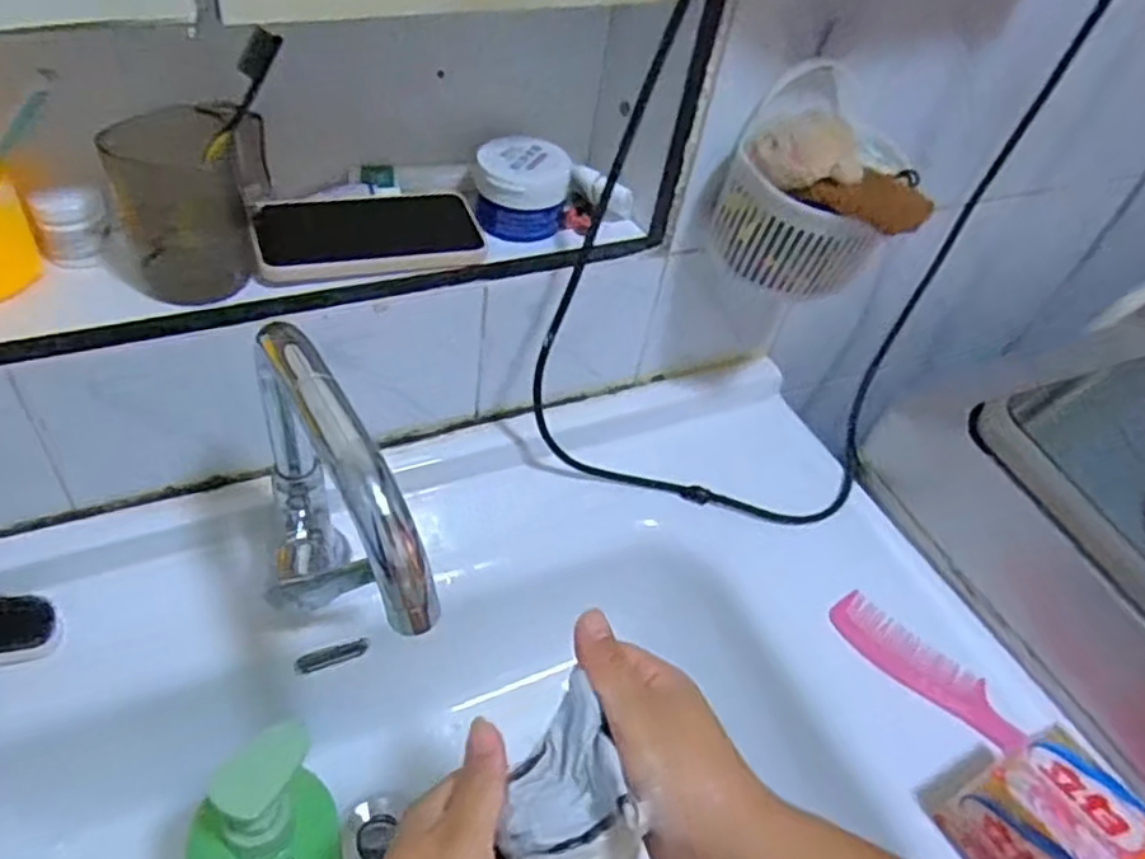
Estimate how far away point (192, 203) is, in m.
0.446
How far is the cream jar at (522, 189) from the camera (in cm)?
56.7
